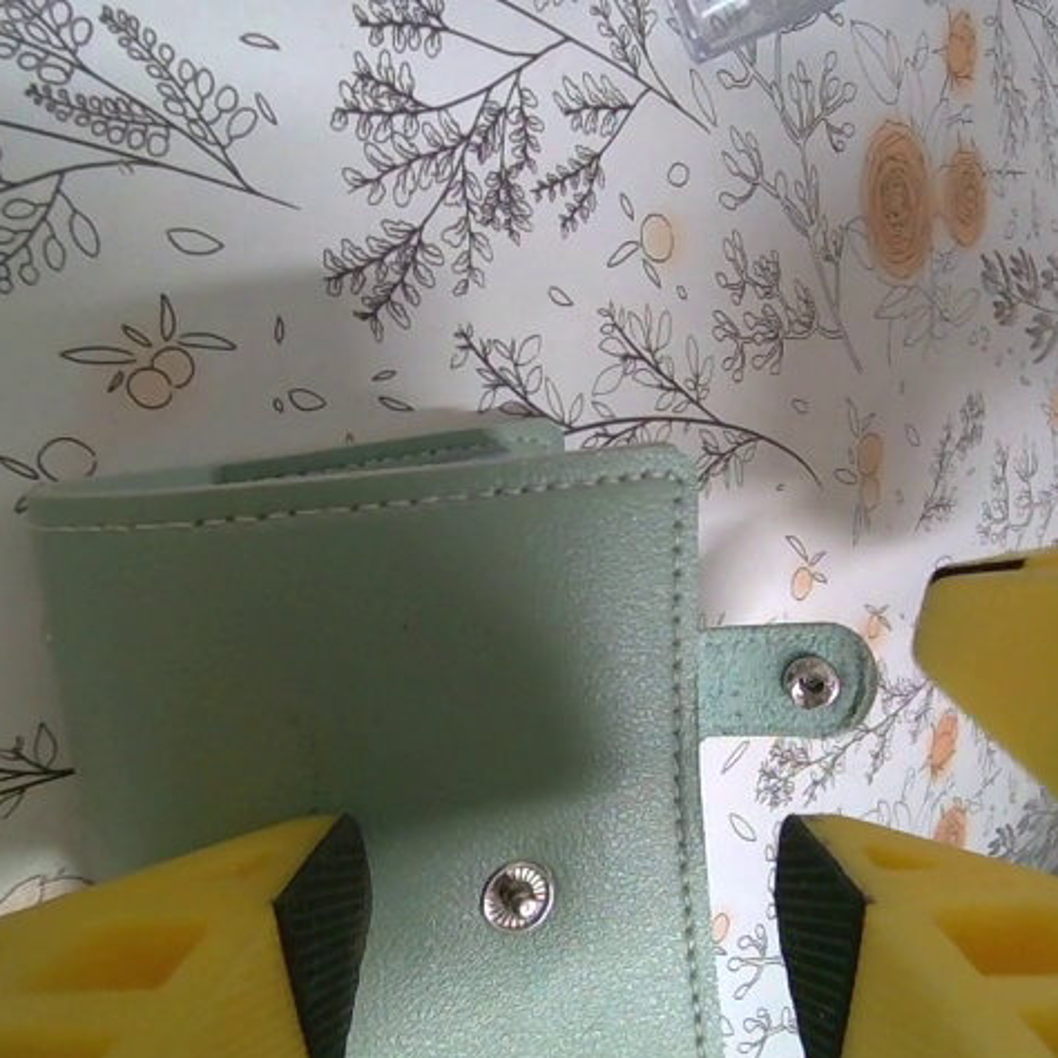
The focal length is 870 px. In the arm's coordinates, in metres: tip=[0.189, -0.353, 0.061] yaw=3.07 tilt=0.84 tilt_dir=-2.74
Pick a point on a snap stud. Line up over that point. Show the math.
Snap stud: at (518, 900)
Where the gripper would land: (489, 817)
Gap right in the picture: about 0.004 m
Gap up in the picture: about -0.012 m
Picture right, in the arm's axes = (cos(yaw), sin(yaw)) = (cos(3.07), sin(3.07)) = (-0.997, 0.072)
Picture up, in the arm's axes = (-sin(yaw), cos(yaw)) = (-0.072, -0.997)
Move = gap right * picture right + gap up * picture up = 0.004 * (-0.997, 0.072) + (-0.012) * (-0.072, -0.997) = (-0.003, 0.012) m
Target = tip + move = (0.189, -0.353) + (-0.003, 0.012) = (0.186, -0.341) m
Distance to move = sqrt((-0.003)^2 + 0.012^2) = 0.012 m
Already lined up (within 0.02 m)? 0.012 < 0.02, so yes
